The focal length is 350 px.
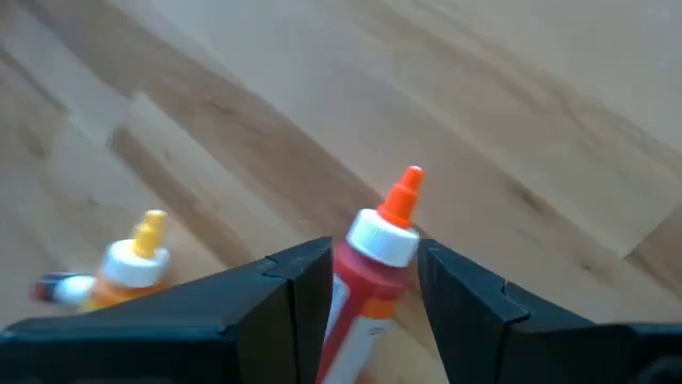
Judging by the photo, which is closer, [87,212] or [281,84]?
[281,84]

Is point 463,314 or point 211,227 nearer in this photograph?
point 463,314

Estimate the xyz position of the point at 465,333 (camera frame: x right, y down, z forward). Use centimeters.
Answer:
(2.5, 3.0, 7.3)

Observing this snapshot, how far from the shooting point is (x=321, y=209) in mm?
177

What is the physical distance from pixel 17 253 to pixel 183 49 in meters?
0.195

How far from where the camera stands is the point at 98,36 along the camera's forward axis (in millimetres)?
213

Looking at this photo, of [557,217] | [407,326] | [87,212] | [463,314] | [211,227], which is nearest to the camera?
[463,314]

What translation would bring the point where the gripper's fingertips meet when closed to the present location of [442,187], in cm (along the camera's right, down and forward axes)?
(3.3, -2.1, 5.1)

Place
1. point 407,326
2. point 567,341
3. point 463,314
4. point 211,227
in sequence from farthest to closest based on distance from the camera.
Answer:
point 211,227, point 407,326, point 463,314, point 567,341

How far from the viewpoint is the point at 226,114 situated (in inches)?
7.47

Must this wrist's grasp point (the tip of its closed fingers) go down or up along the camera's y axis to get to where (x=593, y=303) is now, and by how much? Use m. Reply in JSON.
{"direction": "down", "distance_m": 0.028}

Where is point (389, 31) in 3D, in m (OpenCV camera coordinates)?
(0.020, -0.076, 0.163)

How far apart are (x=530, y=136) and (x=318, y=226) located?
107mm

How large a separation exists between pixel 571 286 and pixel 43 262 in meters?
0.321

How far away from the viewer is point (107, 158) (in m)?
0.216

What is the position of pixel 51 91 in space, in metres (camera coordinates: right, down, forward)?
(-0.196, -0.067, 0.226)

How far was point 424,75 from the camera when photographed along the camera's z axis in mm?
159

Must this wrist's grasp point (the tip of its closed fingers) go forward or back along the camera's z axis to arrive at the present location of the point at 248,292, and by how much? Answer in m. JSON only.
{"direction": "back", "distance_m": 0.051}

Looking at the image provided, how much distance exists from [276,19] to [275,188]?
0.087 meters

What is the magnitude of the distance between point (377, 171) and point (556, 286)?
0.307 ft

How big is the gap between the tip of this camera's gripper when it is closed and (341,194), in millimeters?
68

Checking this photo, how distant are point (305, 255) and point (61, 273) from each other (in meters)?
0.233

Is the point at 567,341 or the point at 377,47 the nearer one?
the point at 567,341

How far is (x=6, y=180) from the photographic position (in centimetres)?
24.3

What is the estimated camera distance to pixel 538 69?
0.479 ft

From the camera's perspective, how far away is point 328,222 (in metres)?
0.176

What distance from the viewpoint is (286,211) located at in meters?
0.183
